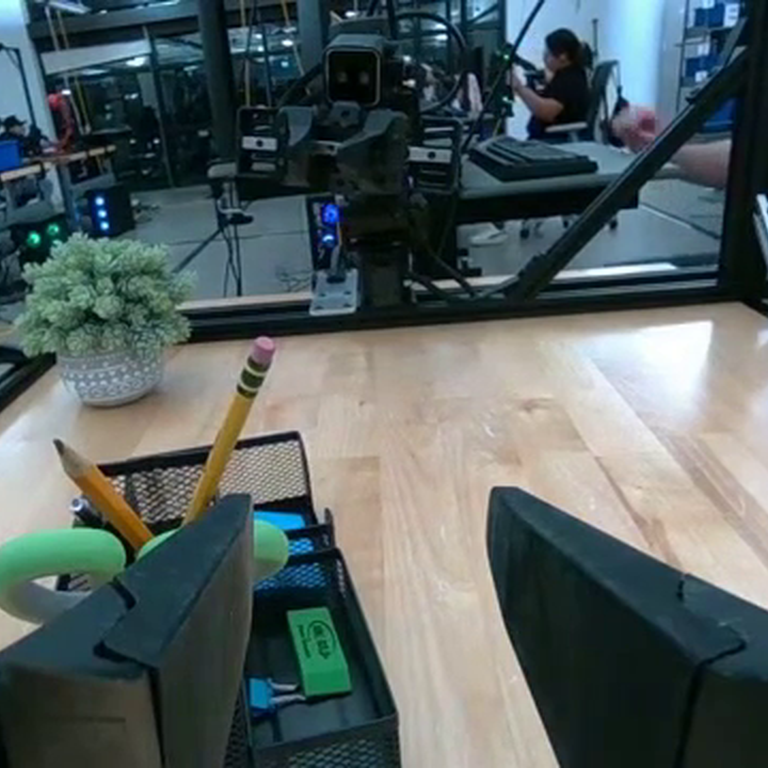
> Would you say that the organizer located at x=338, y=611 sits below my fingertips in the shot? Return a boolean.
True.
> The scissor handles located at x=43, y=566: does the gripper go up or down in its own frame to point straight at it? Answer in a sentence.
In the end effector's frame, pointing straight at the scissor handles located at x=43, y=566 requires the gripper to move down.
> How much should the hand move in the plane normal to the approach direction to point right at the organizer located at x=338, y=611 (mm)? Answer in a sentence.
Aligning the claw with the organizer located at x=338, y=611 in the tool frame takes 7 millimetres to the right and 161 millimetres down.
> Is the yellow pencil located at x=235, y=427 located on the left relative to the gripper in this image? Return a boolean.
True
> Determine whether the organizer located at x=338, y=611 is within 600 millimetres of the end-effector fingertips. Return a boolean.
True
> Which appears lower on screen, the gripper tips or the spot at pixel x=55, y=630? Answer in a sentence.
The spot at pixel x=55, y=630 is lower in the image.
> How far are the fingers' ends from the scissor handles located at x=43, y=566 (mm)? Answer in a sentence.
The Euclidean distance from the gripper fingertips to the scissor handles located at x=43, y=566 is 82 millimetres.
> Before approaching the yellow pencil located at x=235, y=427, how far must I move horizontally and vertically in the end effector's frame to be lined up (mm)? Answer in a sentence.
Aligning the claw with the yellow pencil located at x=235, y=427 in the gripper's frame takes 34 millimetres to the left and 38 millimetres down.
